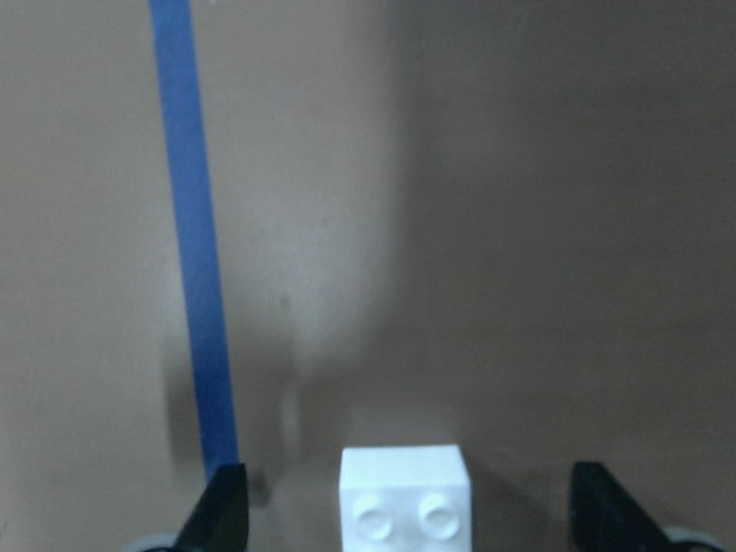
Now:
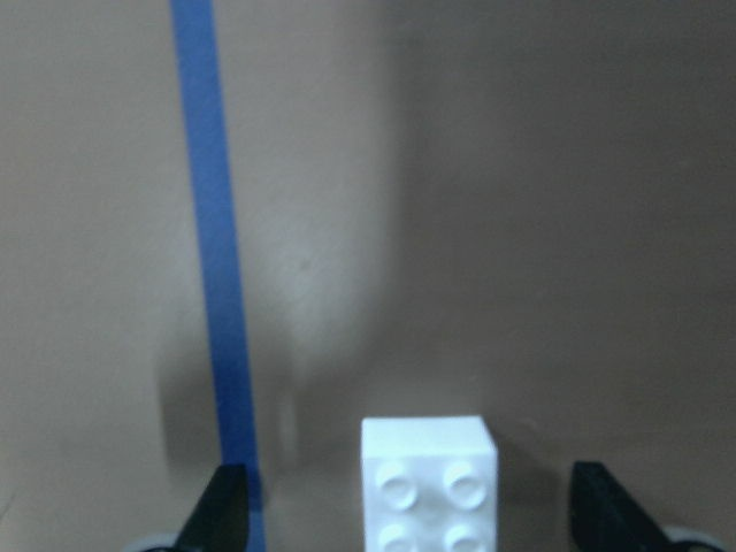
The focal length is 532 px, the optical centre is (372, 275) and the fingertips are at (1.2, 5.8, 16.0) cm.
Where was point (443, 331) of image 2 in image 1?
[420, 363]
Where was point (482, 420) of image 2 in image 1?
[458, 450]
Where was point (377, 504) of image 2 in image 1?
[354, 534]
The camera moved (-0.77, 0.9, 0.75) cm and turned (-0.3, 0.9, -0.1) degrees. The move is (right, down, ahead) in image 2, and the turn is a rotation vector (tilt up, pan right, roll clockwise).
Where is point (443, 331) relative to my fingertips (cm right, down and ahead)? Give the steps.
Same point in image 1: (420, 363)
Lens distortion: small
With the camera's turn undone = (420, 363) rotated by (0.3, -0.9, 0.1) degrees = (411, 360)
Parallax in x = 411 - 443 = -32 px
Pixels from centre = 411 - 372 = 39 px
Depth = (focal length * move right - pixels from centre * move ahead) / parallax = (532 * (-0.77) - 39 * 0.75) / (-32) = (-409.64 - 29.25) / (-32) = -438.89 / (-32) = 13.7 cm
Right of the camera = (x - centre x) * depth / focal length = (443 - 372) * 13.7 / 532 = 1.8 cm
Down from the camera = (y - centre y) * depth / focal length = (331 - 275) * 13.7 / 532 = 1.4 cm
Offset = (right, down, depth) - fingertips = (1.8, 1.4, 13.7) - (1.2, 5.8, 16.0) = (0.6, -4.4, -2.3) cm
Between the fingers? no
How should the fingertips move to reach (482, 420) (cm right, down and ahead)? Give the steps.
Same point in image 1: (458, 450)
Lens distortion: small
With the camera's turn undone = (458, 450) rotated by (0.3, -0.9, 0.1) degrees = (449, 447)
Parallax in x = 449 - 482 = -33 px
Pixels from centre = 449 - 372 = 77 px
Depth = (focal length * move right - pixels from centre * move ahead) / parallax = (532 * (-0.77) - 77 * 0.75) / (-33) = (-409.64 - 57.75) / (-33) = -467.39 / (-33) = 14.2 cm
Right of the camera = (x - centre x) * depth / focal length = (482 - 372) * 14.2 / 532 = 2.9 cm
Down from the camera = (y - centre y) * depth / focal length = (420 - 275) * 14.2 / 532 = 3.9 cm
Offset = (right, down, depth) - fingertips = (2.9, 3.9, 14.2) - (1.2, 5.8, 16.0) = (1.7, -1.9, -1.8) cm
Between the fingers? no
